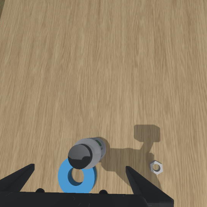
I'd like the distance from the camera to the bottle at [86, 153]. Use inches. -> 6.7 inches
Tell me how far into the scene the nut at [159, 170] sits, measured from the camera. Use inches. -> 9.5 inches
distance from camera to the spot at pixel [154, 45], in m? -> 0.303 metres
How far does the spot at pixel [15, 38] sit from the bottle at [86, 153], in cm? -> 39.5 centimetres
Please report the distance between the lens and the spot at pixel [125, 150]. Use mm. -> 263 millimetres
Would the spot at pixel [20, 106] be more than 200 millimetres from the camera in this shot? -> Yes
